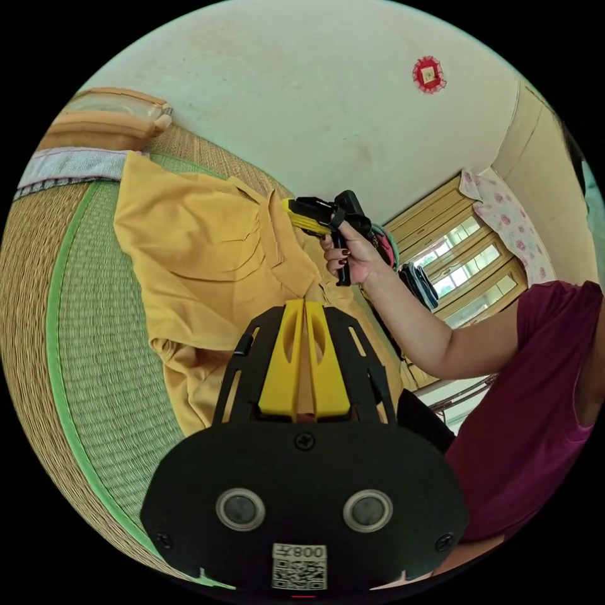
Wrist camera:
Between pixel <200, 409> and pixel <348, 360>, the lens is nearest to pixel <348, 360>.
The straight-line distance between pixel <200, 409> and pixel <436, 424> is sixty-nine centimetres.
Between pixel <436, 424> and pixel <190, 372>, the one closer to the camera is pixel <190, 372>.
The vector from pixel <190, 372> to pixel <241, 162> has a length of seventy-nine centimetres.
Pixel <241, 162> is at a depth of fifty-five centimetres.
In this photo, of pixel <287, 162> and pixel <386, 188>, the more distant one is pixel <386, 188>.
